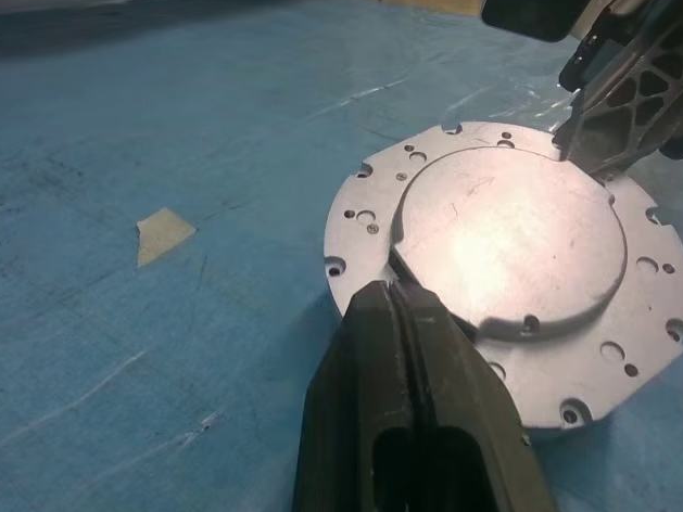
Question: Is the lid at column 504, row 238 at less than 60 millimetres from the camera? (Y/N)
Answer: N

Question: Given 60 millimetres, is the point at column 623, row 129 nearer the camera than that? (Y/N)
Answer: N

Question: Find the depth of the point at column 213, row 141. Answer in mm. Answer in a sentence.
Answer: I'd estimate 242 millimetres.

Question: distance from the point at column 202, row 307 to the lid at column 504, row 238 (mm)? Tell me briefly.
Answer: About 99 millimetres apart.

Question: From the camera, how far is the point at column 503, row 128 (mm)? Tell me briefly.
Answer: About 139 millimetres.

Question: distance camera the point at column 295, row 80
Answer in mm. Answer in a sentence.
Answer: That's 332 millimetres.

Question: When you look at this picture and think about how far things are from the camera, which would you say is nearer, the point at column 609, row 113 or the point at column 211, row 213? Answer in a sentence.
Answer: The point at column 609, row 113 sits closer.

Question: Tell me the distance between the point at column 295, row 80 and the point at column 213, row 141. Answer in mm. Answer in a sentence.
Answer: It's about 121 millimetres.

